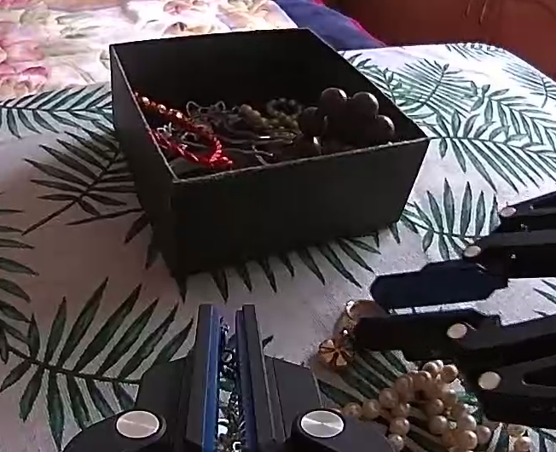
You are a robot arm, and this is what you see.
### Going by depth from the camera, is the point at <472, 437> the nearer one relative to the point at <535, 220>? Write 1 for yes and 0 for no.
1

### Going by depth from the camera, is the point at <78, 393> the nearer one relative to the point at <417, 367>? Write 1 for yes and 0 for no.
1

### Going by depth from the camera, is the point at <472, 346> the nearer one relative to the point at <460, 183>? Write 1 for yes and 0 for no.
1

### distance from camera to the point at <94, 154>? Don't use digits.
twenty-nine centimetres

